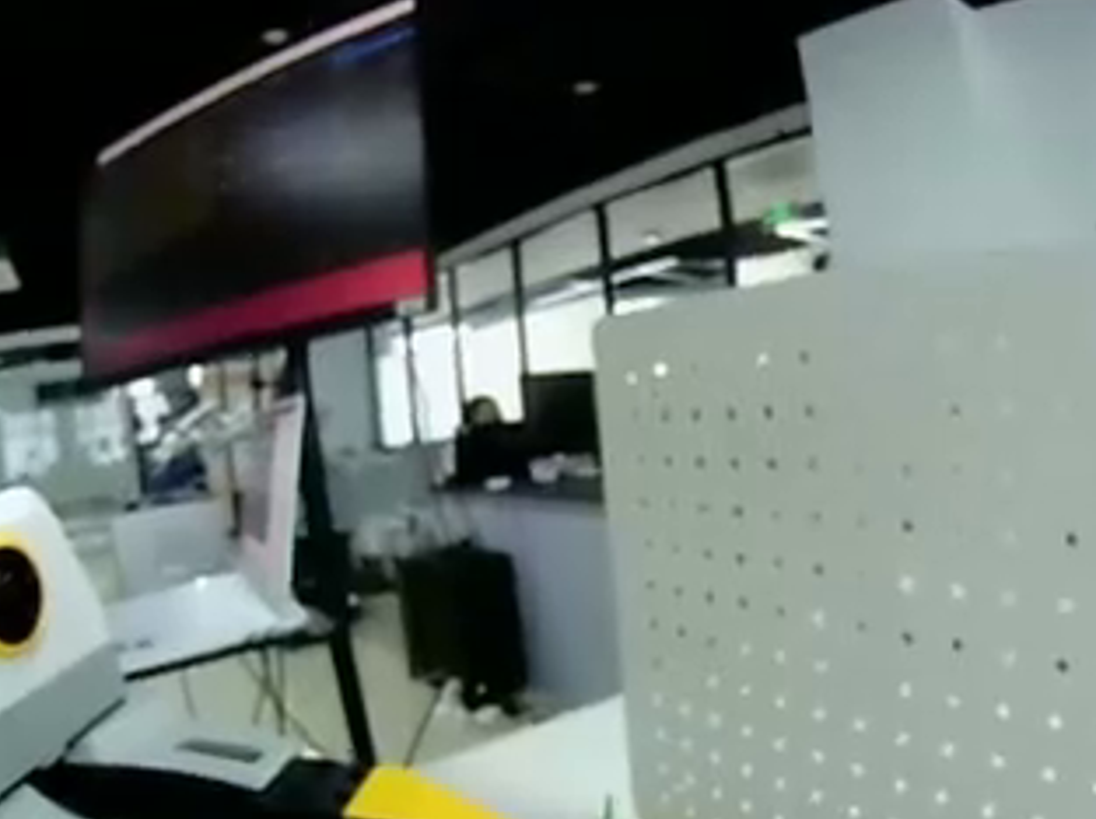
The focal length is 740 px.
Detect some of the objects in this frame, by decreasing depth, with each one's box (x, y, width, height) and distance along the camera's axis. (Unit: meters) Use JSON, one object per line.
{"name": "white laptop", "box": [112, 497, 126, 101], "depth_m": 3.603}
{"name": "black computer monitor", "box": [522, 371, 77, 87], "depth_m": 3.045}
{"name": "white laptop", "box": [109, 396, 199, 283], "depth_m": 0.809}
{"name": "large black monitor", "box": [81, 0, 350, 378], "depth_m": 0.695}

